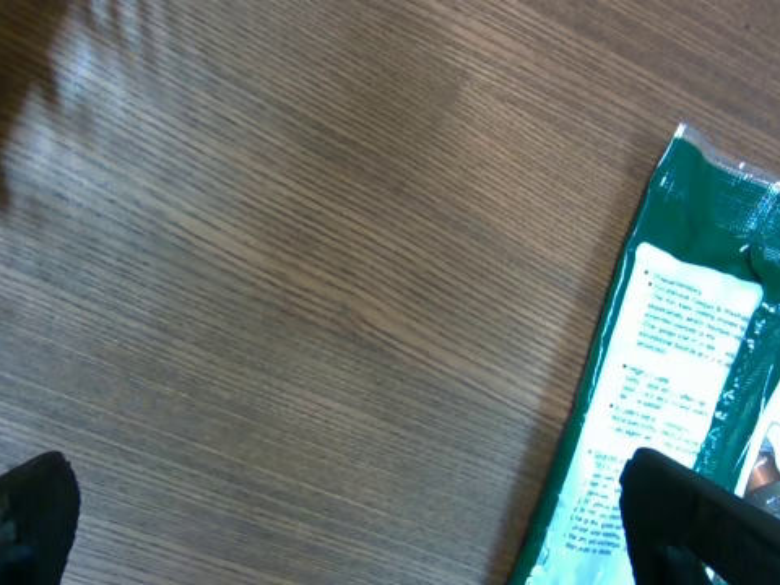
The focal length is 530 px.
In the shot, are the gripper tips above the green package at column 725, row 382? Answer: No.
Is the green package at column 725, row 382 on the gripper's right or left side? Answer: The side of the gripper that the green package at column 725, row 382 is on is the right.
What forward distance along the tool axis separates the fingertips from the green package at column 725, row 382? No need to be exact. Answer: Only counting the approach direction, the green package at column 725, row 382 is forward of the fingertip plane by 10 centimetres.
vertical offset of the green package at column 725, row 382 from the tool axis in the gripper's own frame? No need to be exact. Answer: The TCP, moving up or down in gripper coordinates to center on the green package at column 725, row 382, needs to go 5 centimetres down.
